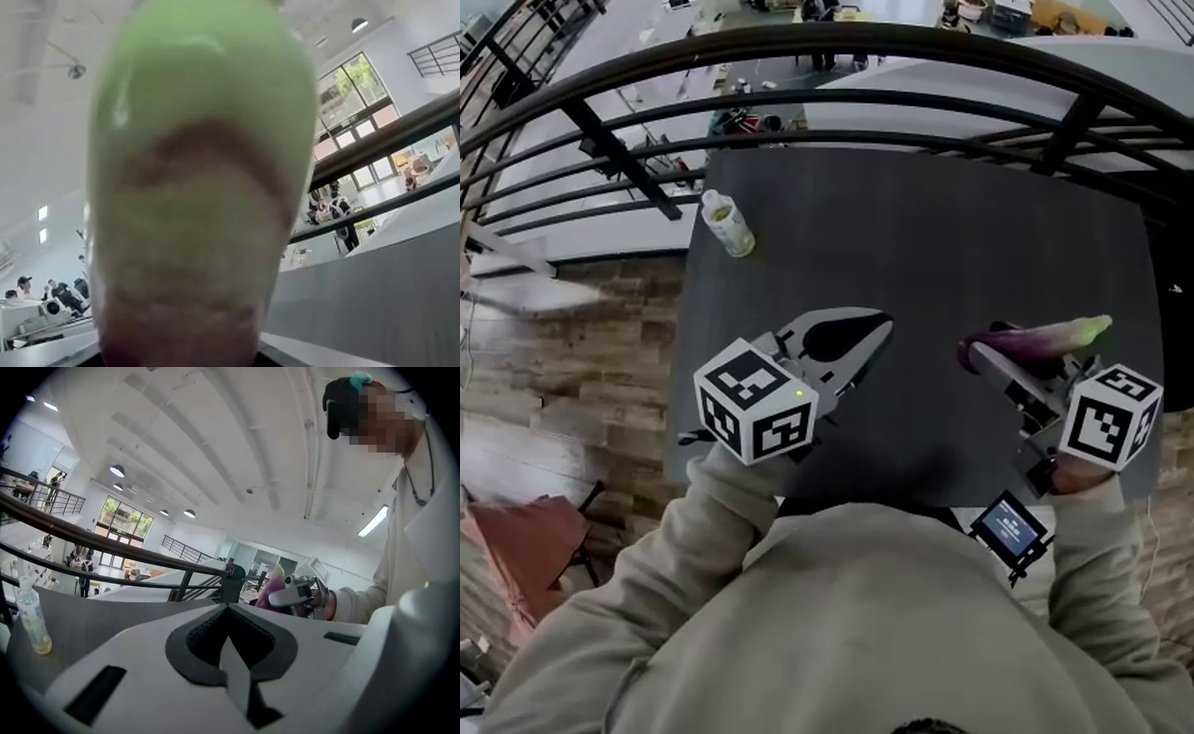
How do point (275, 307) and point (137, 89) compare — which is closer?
point (137, 89)

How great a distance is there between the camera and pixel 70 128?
2449mm

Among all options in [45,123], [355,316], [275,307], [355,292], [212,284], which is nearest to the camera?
[212,284]

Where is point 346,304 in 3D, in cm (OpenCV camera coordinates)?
(30.2, 27.7, 42.9)

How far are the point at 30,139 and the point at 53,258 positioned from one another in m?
4.63

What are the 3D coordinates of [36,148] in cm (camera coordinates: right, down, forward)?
(-245.3, -61.4, 198.6)

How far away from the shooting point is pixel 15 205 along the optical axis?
5.340 ft

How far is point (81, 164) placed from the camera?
2479 millimetres

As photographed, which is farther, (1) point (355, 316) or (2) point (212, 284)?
(1) point (355, 316)

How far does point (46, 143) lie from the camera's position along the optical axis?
2110 millimetres

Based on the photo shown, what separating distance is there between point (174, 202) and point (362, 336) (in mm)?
508

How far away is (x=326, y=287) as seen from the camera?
52.1 centimetres

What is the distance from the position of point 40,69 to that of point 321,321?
10.843 feet

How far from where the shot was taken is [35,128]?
200.4 cm

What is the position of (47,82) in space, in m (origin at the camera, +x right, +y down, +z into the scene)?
(-2.384, -1.584, 2.104)

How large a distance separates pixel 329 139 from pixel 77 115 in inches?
298.70

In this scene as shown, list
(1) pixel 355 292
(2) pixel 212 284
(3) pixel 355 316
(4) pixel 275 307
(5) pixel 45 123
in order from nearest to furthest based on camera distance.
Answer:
(2) pixel 212 284, (3) pixel 355 316, (1) pixel 355 292, (4) pixel 275 307, (5) pixel 45 123

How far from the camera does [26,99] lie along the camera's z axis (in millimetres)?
1872

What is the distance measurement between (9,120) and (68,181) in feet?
3.79

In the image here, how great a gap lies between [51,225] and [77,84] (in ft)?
14.14

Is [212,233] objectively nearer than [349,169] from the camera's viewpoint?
Yes

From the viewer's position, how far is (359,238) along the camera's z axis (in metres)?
5.04

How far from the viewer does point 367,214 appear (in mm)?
662
